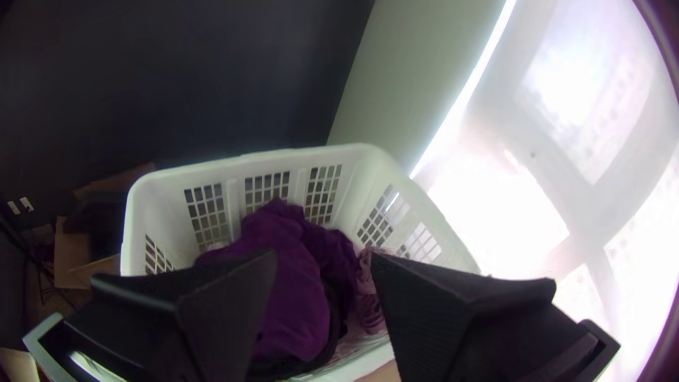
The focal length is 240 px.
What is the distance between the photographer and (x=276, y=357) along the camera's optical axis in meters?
0.300

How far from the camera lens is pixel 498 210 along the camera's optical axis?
551 mm

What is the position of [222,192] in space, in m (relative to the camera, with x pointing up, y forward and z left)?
(0.007, 0.461, 0.200)

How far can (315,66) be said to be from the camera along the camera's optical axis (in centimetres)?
92.3

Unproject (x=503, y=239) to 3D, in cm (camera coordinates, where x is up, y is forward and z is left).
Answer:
(-12.4, 54.1, -51.1)

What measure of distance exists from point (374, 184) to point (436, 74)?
42.4 centimetres

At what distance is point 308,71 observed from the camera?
92.9 cm

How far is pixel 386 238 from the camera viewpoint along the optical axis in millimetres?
579

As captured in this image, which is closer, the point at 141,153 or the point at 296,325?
the point at 296,325

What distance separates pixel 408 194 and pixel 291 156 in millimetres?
262

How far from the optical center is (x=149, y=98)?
0.691 metres

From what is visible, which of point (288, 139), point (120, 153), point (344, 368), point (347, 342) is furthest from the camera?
point (288, 139)

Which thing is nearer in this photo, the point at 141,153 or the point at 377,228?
the point at 377,228

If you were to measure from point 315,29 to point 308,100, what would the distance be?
1.122ft

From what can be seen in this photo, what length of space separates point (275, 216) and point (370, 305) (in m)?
0.270

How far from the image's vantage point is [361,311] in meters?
0.452

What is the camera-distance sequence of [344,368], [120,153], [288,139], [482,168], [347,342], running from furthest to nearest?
[288,139]
[120,153]
[482,168]
[347,342]
[344,368]

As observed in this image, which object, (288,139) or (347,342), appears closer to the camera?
(347,342)

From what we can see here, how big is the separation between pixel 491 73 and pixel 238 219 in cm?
74.3

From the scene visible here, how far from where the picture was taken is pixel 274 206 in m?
0.520

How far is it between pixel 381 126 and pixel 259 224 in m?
0.652

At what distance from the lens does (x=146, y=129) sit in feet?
2.537

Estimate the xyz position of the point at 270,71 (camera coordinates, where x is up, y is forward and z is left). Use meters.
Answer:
(0.489, 0.856, 0.204)
